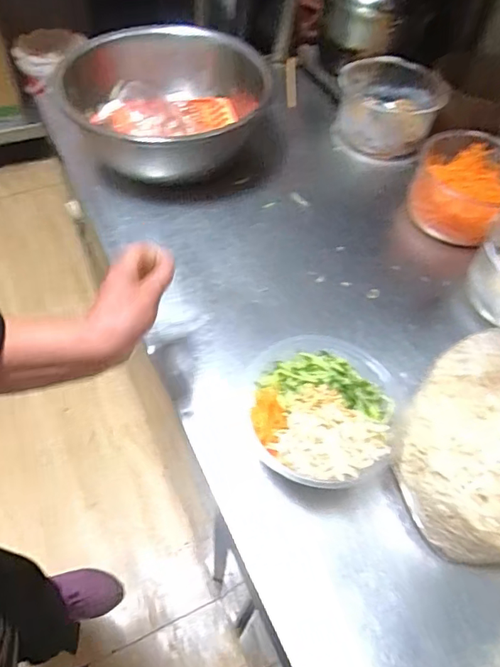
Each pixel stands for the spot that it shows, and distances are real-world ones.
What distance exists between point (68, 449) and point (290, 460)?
1.039 m

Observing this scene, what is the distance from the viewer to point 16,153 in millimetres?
1996

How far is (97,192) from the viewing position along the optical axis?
80.0 centimetres

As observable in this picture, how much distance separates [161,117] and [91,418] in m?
0.858

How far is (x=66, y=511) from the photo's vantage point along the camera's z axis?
1273mm

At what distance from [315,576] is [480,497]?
0.174 meters

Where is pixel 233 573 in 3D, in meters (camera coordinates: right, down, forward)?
(-0.039, 0.572, 1.191)

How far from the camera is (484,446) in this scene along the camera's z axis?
1.514 feet

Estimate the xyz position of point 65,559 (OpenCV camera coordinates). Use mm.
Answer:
(-444, 544, 1207)

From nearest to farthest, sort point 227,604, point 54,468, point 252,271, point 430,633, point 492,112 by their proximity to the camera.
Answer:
point 430,633 → point 252,271 → point 492,112 → point 227,604 → point 54,468

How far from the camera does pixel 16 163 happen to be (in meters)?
2.003

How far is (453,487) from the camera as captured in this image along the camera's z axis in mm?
459

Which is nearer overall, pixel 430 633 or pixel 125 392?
pixel 430 633

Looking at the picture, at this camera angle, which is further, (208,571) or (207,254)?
(208,571)

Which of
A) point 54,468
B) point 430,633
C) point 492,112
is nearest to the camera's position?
point 430,633

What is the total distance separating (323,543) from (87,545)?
3.019 feet

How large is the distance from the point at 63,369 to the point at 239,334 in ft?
0.842

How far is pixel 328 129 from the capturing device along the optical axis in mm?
928

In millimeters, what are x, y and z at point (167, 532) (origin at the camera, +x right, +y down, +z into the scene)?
(-206, 497, 1248)

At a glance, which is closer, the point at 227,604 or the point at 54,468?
the point at 227,604

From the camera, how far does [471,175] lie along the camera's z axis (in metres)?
0.774

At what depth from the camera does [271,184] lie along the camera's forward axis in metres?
0.827

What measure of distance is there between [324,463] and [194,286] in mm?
321
